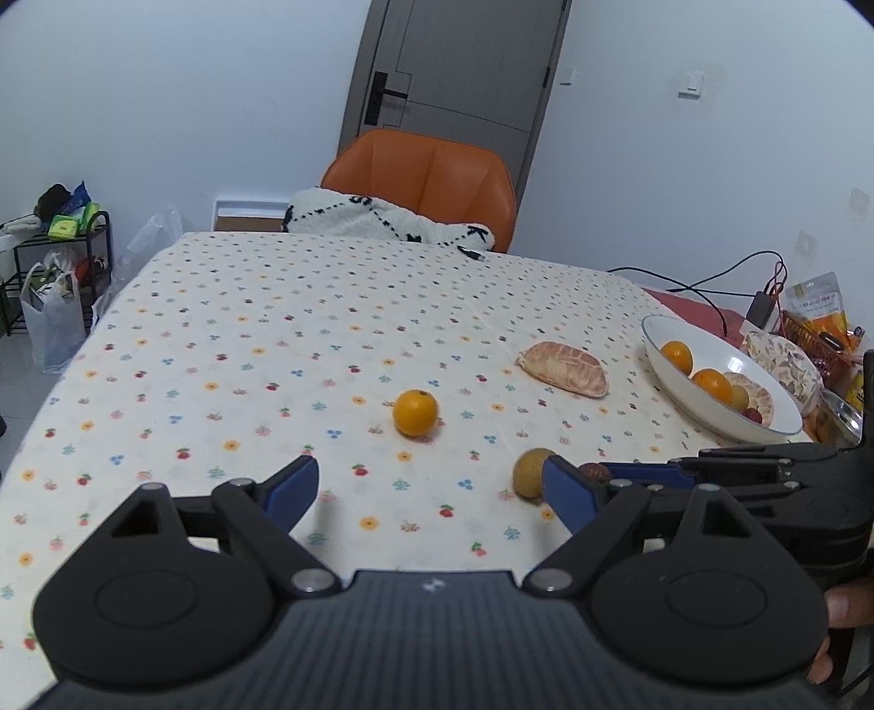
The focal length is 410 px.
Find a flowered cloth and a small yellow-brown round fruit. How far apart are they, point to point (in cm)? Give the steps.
Flowered cloth: pixel (247, 353), depth: about 25.2 cm
Small yellow-brown round fruit: pixel (414, 413), depth: about 21.5 cm
Offset in the image plane: about 11.9 cm
Depth offset = 25.2 - 21.5 = 3.7 cm
Total distance = sqrt(offset in the image plane^2 + depth offset^2) = sqrt(11.9^2 + 3.7^2) = 12.5 cm
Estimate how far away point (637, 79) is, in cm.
106.2
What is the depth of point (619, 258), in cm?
127.4
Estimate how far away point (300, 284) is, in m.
0.36
